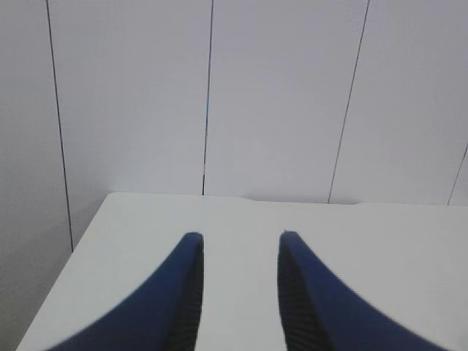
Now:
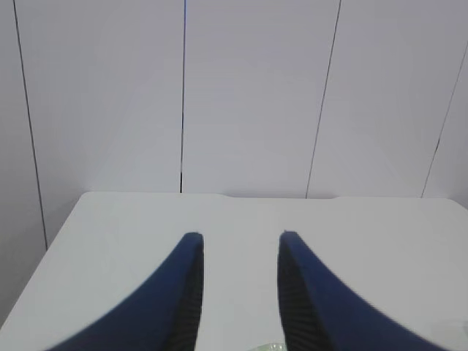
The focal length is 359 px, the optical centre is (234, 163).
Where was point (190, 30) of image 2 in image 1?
[216, 34]
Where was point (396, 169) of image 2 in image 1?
[422, 175]
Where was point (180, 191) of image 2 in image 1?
[202, 193]
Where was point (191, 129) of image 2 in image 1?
[214, 132]
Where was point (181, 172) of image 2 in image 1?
[204, 175]
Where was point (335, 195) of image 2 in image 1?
[358, 201]
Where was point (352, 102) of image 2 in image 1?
[377, 107]
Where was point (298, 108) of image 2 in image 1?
[322, 113]
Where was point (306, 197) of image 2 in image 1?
[327, 201]
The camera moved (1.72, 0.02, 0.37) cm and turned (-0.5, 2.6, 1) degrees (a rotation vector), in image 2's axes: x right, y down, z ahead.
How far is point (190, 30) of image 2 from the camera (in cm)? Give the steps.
Match in image 1: (216, 34)
Lens distortion: small
With the camera's turn undone = (216, 34) rotated by (0.5, -2.6, -1) degrees = (197, 30)
Parallax in x = 197 − 190 = 7 px, too small to triangulate
Estimated depth ≈ 90.6 cm
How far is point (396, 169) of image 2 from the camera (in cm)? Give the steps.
Match in image 1: (422, 175)
Lens distortion: small
With the camera's turn undone = (422, 175) rotated by (0.5, -2.6, -1) degrees = (402, 169)
Parallax in x = 402 − 396 = 6 px, too small to triangulate
Estimated depth ≈ 115.4 cm
